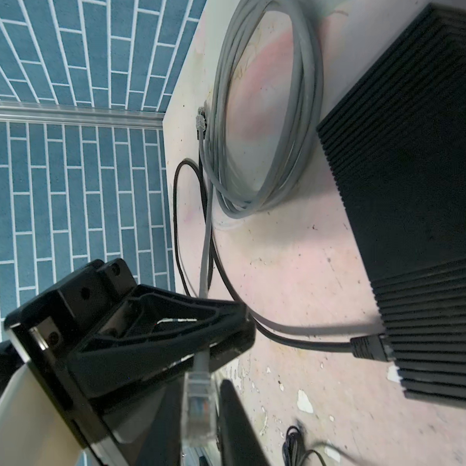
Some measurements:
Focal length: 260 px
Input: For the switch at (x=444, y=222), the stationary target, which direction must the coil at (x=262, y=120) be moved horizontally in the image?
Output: Right.
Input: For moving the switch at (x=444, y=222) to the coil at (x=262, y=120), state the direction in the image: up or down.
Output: Up.
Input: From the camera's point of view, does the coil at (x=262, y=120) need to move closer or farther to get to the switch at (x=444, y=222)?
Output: Closer.
